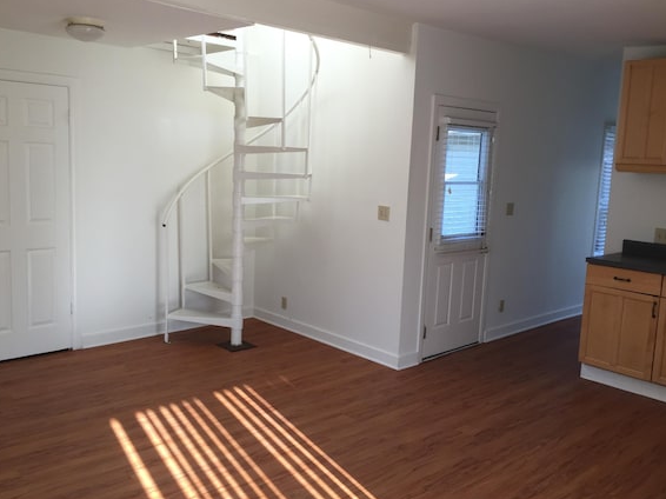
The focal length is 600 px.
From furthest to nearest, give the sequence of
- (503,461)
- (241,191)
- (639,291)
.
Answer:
1. (241,191)
2. (639,291)
3. (503,461)

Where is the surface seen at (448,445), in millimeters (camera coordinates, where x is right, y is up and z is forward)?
(662, -1118, 3428)

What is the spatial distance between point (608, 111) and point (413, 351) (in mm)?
3446

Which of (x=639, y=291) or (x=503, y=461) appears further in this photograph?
(x=639, y=291)

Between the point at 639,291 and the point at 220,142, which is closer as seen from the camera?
the point at 639,291

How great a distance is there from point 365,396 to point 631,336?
1.94 meters

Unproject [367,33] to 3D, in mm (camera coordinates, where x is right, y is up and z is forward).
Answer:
(237, 1478, 4053)

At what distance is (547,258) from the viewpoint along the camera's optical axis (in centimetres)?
584

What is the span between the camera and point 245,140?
517cm

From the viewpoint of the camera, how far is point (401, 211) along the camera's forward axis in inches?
176

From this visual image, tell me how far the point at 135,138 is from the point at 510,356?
11.9ft

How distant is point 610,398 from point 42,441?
368 centimetres

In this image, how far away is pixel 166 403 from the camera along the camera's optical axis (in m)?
3.86

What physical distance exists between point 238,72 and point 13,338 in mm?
2654

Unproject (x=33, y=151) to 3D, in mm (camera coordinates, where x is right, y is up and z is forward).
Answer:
(-2226, 731, 4408)

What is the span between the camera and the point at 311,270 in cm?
527

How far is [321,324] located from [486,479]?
7.79ft

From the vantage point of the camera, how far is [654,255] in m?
4.67

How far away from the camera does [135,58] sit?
4830 mm

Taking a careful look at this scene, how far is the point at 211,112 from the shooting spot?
5388mm

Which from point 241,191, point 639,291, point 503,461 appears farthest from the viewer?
point 241,191

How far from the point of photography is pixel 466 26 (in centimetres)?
433

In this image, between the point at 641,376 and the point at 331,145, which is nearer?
the point at 641,376
